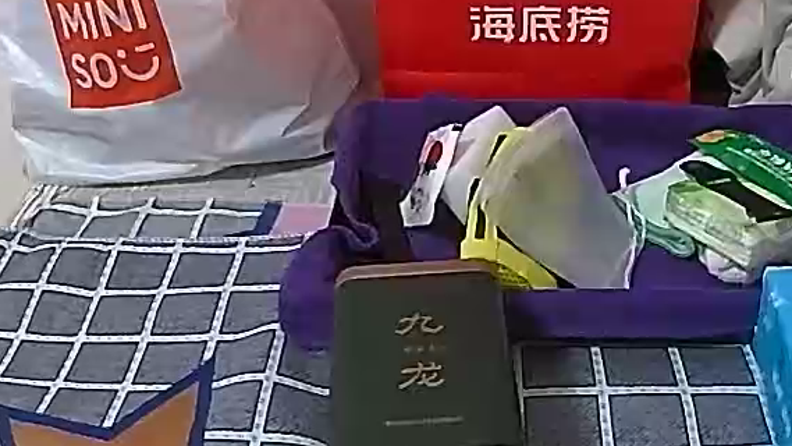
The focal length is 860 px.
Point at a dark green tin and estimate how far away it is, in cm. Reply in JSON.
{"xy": [421, 402], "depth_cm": 34.4}
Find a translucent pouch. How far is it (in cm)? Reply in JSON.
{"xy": [557, 200], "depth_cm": 47.9}
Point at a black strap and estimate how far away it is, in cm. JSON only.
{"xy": [383, 213], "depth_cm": 53.1}
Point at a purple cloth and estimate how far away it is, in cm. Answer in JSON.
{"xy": [628, 312], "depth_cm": 44.3}
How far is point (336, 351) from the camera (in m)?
0.368
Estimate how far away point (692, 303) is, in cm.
44.2
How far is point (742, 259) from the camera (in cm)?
47.3
